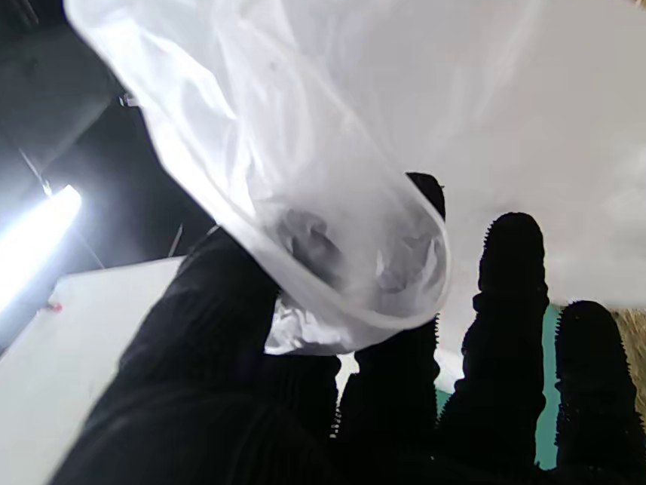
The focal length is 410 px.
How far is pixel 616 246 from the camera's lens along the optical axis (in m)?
0.239

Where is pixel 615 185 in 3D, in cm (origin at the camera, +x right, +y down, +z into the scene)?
(17.2, -3.4, 22.9)

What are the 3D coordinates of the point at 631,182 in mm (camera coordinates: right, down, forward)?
(175, -34, 221)

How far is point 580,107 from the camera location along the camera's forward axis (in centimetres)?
23.7

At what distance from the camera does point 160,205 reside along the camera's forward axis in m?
3.629

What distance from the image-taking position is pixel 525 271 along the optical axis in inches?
4.54

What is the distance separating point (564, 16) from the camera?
0.760ft

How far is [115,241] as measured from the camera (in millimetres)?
3314

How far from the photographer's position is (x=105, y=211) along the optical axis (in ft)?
10.915

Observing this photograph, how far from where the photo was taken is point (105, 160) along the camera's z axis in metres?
3.443

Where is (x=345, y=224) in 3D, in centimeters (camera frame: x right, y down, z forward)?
(0.6, -0.4, 9.8)

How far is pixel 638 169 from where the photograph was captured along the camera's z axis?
0.216 m
